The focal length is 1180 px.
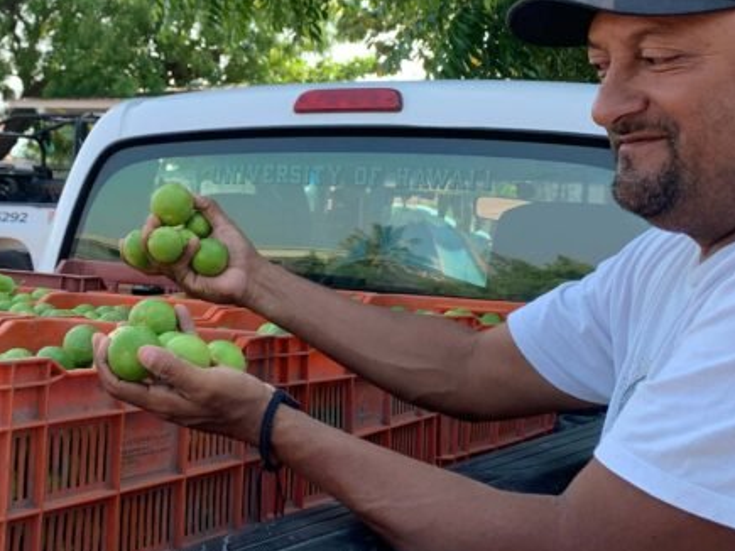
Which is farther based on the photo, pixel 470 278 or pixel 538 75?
pixel 538 75

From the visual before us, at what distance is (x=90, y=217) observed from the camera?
14.7ft

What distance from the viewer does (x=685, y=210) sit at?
1943mm

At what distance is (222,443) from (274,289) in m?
0.51

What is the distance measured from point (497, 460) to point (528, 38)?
0.86 meters

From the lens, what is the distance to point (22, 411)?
6.40 feet

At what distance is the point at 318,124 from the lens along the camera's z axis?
12.8 feet

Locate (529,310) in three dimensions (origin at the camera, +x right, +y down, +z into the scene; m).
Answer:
(0.35, 0.08, 2.63)

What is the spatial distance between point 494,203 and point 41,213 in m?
13.0

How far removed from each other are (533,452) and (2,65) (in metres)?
23.6

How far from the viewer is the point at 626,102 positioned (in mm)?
1942

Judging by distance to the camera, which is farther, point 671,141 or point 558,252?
point 558,252

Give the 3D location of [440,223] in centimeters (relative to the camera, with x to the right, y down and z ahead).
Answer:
(24, -17, 388)

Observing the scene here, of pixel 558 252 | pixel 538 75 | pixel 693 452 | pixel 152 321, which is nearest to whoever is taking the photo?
pixel 693 452

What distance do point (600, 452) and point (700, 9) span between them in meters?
0.68

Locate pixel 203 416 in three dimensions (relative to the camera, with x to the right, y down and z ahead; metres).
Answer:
(-0.28, 0.24, 2.02)

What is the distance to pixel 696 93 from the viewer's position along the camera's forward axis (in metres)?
1.86

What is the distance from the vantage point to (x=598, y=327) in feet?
8.22

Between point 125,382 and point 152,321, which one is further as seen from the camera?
point 152,321

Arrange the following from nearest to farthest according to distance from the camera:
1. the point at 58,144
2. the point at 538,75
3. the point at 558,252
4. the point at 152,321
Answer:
1. the point at 152,321
2. the point at 558,252
3. the point at 538,75
4. the point at 58,144

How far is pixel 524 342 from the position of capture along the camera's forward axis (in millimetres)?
2603

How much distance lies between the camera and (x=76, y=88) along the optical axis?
2423 centimetres

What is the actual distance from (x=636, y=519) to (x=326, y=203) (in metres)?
2.46
